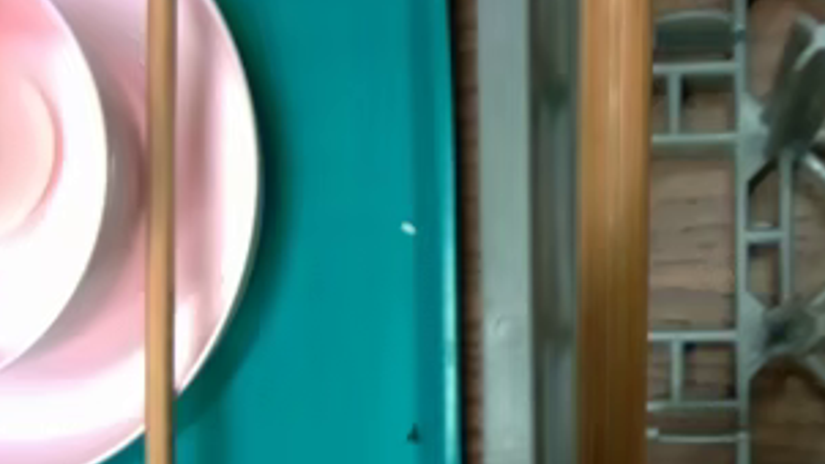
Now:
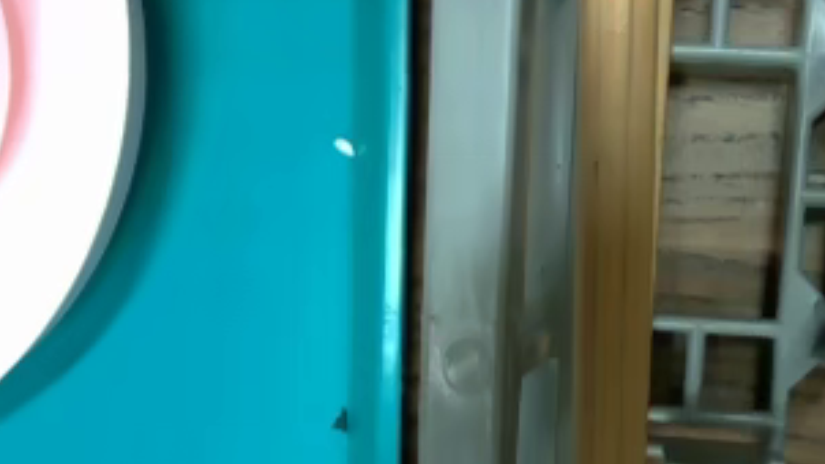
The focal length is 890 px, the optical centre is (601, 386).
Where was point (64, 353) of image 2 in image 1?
[202, 398]
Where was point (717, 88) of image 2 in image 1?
[680, 165]
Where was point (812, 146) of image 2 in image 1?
[751, 200]
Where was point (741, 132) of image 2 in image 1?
[701, 195]
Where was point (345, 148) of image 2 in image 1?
[409, 229]
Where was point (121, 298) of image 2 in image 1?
[245, 353]
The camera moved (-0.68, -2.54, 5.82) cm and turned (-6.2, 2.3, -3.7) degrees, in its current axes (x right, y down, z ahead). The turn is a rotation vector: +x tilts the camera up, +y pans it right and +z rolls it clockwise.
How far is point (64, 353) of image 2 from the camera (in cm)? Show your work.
Match in image 1: (202, 398)
Lens distortion: small
With the camera's turn undone = (202, 398) rotated by (6.2, -2.3, 3.7) degrees = (159, 273)
Disparity in x = 159 - 64 = 95 px
Pixels from centre = 159 - 601 = -442 px
Depth = (focal length * move right - pixels from centre * move ahead) / disparity = (890 * (-0.68) - (-442) * 5.82) / 95 = (-605.2 - (-2572.44)) / 95 = 1967.24 / 95 = 20.7 cm
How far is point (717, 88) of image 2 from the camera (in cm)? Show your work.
Match in image 1: (680, 165)
Lens distortion: small
With the camera's turn undone = (680, 165) rotated by (6.2, -2.3, 3.7) degrees = (664, 65)
Disparity in x = 664 - 717 = -53 px
Pixels from centre = 664 - 601 = 63 px
Depth = (focal length * move right - pixels from centre * move ahead) / disparity = (890 * (-0.68) - 63 * 5.82) / (-53) = (-605.2 - 366.66) / (-53) = -971.86 / (-53) = 18.3 cm
